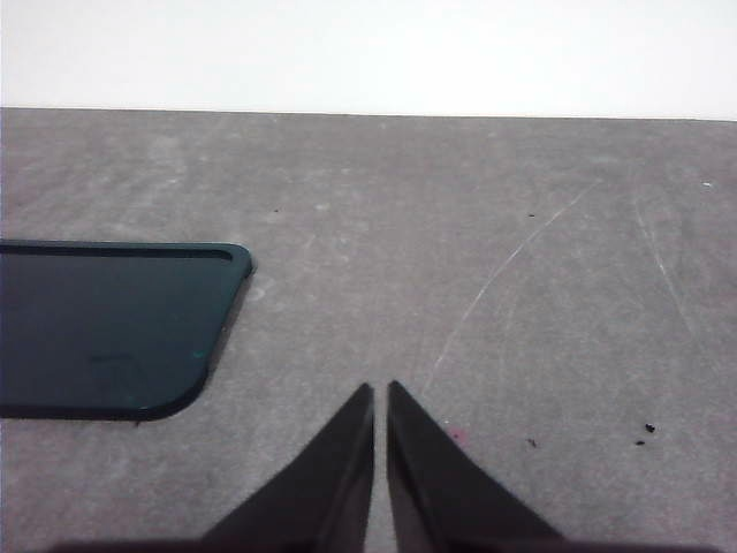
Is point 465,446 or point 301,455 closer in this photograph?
point 301,455

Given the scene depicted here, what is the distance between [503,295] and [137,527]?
9.72 inches

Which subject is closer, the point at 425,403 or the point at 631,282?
the point at 425,403

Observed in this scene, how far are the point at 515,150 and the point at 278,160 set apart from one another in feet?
0.863

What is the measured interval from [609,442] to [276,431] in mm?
161

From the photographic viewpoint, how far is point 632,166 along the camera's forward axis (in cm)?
55.0

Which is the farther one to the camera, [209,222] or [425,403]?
[209,222]

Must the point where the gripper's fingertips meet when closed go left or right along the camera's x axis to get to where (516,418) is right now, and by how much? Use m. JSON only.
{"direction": "right", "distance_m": 0.069}

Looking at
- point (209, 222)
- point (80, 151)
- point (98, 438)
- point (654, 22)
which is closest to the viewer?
point (98, 438)

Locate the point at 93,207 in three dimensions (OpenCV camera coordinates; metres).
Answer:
(-0.245, -0.058, 0.450)

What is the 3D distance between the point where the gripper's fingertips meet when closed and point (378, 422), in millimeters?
143

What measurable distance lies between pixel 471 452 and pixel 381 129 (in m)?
0.476

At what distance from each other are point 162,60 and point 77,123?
13.0 cm

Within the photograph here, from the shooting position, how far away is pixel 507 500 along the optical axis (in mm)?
74

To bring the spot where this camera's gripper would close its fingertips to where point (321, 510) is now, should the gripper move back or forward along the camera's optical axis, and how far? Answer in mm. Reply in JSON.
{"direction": "back", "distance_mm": 51}

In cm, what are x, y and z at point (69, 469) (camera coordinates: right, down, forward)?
(-13.9, 8.8, 23.5)

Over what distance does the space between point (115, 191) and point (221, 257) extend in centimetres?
17.1

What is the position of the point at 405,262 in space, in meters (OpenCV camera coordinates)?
(0.021, -0.010, 0.386)

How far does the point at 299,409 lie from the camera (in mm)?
266

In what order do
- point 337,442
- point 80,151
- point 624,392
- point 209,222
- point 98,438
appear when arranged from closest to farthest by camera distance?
point 337,442, point 98,438, point 624,392, point 209,222, point 80,151

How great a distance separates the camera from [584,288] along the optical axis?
360mm

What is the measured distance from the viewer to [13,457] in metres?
0.239

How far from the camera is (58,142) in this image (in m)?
0.583

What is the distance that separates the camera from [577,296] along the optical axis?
13.85 inches

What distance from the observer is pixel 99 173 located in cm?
51.3

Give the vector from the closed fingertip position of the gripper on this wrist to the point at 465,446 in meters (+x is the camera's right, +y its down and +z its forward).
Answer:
(0.041, 0.052, 0.125)

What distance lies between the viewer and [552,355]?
30.3 cm
